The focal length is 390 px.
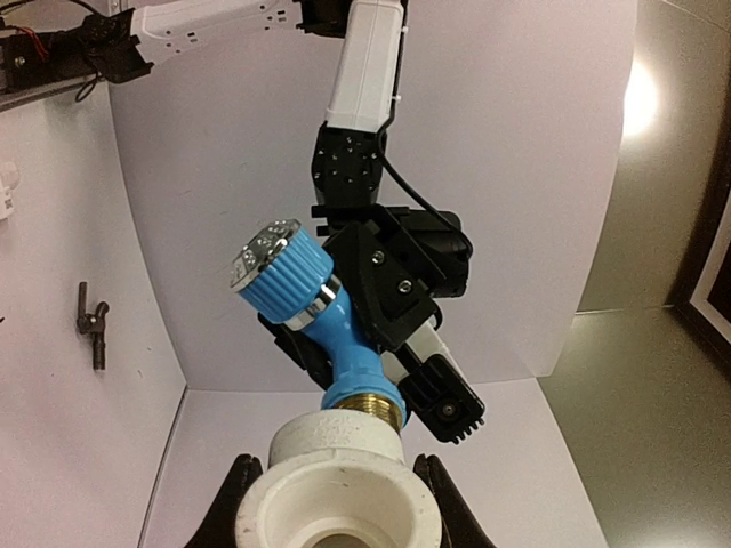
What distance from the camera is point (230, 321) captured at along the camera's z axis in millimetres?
822

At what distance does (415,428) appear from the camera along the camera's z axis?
2.816 ft

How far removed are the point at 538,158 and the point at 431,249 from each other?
0.509 metres

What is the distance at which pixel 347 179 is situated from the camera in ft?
0.977

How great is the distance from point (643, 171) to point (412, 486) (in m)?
1.413

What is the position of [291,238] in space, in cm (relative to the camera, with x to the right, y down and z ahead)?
(-2.5, -1.4, 14.8)

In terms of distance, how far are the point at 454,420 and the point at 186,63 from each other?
0.641 m

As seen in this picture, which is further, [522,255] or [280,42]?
[522,255]

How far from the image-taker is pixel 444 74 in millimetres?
585

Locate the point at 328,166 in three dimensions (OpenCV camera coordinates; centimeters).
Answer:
(-2.2, -8.5, 29.9)

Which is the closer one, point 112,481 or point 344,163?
point 344,163

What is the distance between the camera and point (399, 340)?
0.171m

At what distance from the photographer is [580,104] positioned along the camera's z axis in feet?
2.007

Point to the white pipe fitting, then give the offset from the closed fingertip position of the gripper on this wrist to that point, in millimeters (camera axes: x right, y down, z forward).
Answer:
(343,469), offset (-5, -14, -24)

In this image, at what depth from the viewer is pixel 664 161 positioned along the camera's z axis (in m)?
1.024

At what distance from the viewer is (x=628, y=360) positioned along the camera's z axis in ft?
3.649

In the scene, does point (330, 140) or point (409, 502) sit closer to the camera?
point (409, 502)

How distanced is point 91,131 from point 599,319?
161.5 centimetres
